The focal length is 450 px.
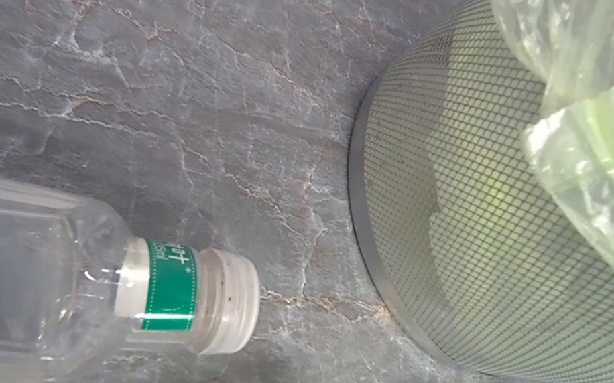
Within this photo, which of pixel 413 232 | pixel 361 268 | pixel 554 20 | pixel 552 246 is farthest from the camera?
pixel 361 268

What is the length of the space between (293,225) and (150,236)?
0.08m

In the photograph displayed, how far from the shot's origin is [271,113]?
0.26 metres

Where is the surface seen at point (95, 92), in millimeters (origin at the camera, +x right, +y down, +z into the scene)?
(-99, -43, 210)

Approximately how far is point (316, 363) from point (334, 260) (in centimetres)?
5.3

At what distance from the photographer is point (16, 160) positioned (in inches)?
7.38

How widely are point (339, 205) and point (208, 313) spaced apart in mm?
115

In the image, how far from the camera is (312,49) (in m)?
0.28

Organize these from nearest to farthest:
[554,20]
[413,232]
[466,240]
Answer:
[554,20], [466,240], [413,232]

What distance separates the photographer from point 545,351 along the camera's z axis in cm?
20.2

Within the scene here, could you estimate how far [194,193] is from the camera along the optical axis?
8.79 inches

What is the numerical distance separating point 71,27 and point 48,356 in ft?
0.47

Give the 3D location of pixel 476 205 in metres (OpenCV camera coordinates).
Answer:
(0.074, 0.006, 0.200)

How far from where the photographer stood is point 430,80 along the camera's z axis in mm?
225

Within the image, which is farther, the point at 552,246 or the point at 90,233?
the point at 552,246

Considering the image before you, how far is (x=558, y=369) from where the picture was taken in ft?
0.68

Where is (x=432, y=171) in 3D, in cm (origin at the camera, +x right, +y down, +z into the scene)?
(5.9, -0.8, 21.6)

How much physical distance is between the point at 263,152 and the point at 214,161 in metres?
0.03

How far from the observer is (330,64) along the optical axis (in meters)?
0.29

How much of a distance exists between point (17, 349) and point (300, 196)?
15.5 cm

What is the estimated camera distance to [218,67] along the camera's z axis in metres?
0.25

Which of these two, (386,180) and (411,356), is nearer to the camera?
(386,180)
